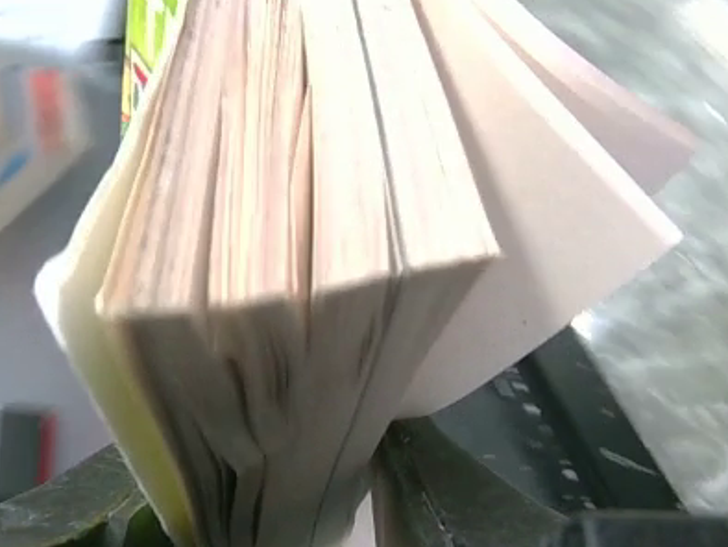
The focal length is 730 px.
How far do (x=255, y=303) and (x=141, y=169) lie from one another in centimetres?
1.9

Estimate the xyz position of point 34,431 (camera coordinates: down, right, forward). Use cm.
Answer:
(13.8, -28.8, 61.4)

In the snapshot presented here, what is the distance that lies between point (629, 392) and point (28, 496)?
0.34 meters

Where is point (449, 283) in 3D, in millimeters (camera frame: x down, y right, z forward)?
(1, 10, 84)

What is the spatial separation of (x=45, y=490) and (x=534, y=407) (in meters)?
0.34

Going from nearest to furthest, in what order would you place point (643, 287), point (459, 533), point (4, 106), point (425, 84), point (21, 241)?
point (459, 533) < point (425, 84) < point (643, 287) < point (4, 106) < point (21, 241)

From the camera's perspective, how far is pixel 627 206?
102 millimetres

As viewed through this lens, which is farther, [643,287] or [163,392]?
[643,287]

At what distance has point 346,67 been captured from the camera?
0.286 feet

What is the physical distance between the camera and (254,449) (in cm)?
9.0

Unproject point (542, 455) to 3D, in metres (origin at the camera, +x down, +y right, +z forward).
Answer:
(0.097, 0.094, 0.388)

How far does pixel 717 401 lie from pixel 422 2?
0.31 meters

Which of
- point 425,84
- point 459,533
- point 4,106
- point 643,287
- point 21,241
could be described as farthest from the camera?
point 21,241

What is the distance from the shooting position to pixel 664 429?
0.36 meters

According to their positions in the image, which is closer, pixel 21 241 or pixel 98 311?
pixel 98 311

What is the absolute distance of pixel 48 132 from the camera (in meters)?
0.63

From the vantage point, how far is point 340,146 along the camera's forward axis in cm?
8.3

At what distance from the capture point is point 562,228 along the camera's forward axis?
0.335 feet

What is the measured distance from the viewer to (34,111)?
626mm

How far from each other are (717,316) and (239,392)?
33.0 centimetres

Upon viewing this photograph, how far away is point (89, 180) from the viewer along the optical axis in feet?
2.07
